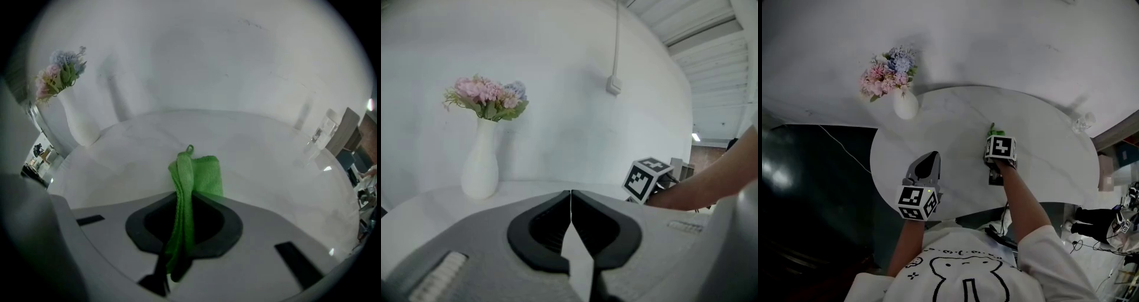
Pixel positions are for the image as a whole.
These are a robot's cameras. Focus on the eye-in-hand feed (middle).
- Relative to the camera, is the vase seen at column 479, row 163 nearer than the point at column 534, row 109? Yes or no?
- Yes
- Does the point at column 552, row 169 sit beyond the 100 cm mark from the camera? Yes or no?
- No
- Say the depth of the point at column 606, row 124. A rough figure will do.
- Somewhere near 59 cm.
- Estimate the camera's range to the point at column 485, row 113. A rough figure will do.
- It's roughly 21 cm from the lens.
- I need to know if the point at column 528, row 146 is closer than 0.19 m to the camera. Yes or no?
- No
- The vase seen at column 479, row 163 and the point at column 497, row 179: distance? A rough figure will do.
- They're about 8 cm apart.
